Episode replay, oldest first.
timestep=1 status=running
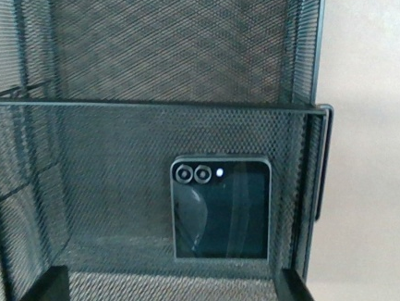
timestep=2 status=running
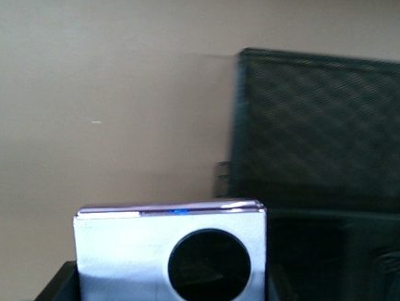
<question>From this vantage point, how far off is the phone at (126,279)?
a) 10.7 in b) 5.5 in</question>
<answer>b) 5.5 in</answer>
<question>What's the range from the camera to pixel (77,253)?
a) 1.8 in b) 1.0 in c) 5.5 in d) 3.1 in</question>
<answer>c) 5.5 in</answer>
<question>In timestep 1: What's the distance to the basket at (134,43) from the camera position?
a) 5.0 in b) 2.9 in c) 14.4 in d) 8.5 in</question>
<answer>c) 14.4 in</answer>
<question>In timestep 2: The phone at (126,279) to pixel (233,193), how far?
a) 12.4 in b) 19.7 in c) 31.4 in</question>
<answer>a) 12.4 in</answer>
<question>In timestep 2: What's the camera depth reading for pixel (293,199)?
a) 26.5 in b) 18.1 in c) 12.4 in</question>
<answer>b) 18.1 in</answer>
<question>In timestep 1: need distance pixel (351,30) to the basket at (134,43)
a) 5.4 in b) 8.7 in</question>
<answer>b) 8.7 in</answer>
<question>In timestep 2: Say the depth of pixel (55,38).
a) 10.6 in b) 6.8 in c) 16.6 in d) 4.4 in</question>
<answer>c) 16.6 in</answer>
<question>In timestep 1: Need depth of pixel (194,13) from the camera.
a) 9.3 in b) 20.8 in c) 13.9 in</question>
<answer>c) 13.9 in</answer>
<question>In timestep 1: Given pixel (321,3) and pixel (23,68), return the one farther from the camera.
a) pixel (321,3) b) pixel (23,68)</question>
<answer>b) pixel (23,68)</answer>
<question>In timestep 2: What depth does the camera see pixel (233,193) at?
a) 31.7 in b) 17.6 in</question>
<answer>b) 17.6 in</answer>
